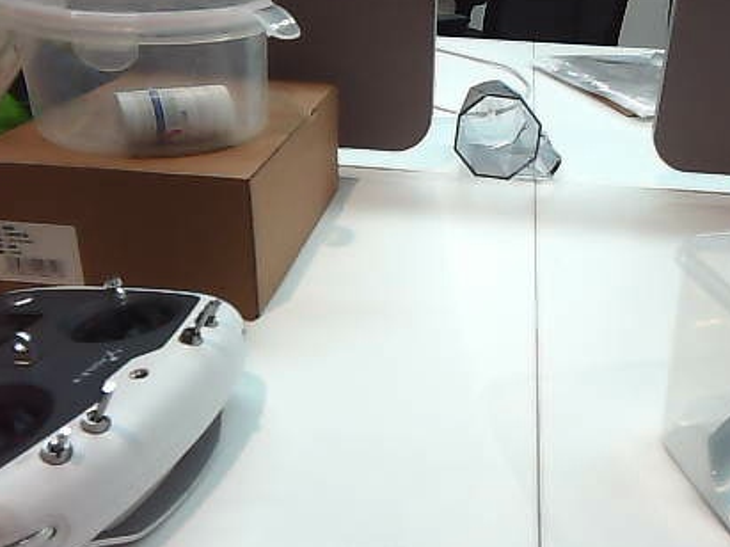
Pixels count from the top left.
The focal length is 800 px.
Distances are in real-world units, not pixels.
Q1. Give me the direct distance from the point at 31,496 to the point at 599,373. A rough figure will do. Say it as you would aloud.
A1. twenty-nine centimetres

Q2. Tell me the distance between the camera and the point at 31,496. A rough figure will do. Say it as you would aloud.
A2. twenty-nine centimetres

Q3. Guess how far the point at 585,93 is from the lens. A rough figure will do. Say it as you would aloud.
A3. one hundred seven centimetres

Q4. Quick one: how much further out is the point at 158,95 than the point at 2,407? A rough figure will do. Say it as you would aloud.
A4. sixteen centimetres

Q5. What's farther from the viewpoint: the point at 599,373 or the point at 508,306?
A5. the point at 508,306

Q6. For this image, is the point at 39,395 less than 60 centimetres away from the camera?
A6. yep

